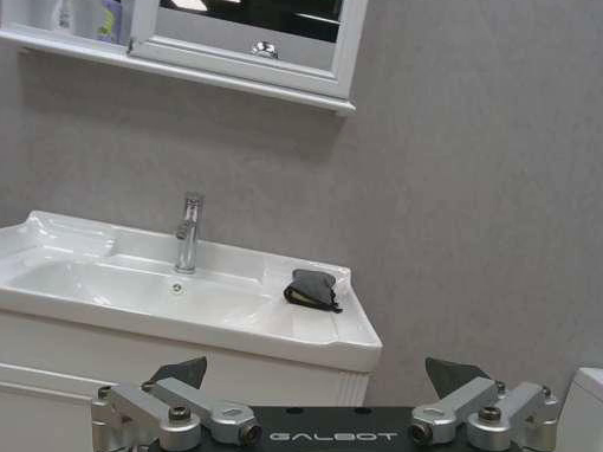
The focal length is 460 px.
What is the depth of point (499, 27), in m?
1.082
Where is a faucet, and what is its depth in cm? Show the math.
Pixel: (186, 233)
Edge pixels: (183, 272), (191, 192)
Size in pixels = √((191 − 183)² + (272 − 192)²) = 80 px
Actual size ≈ 19.2 cm
Distance = focal length × actual size / size in pixels = 460 × 19.2 / 80 = 110.4 cm
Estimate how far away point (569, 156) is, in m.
1.143
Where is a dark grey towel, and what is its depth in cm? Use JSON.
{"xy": [309, 289], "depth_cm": 102.6}
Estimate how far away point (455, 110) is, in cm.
111.7
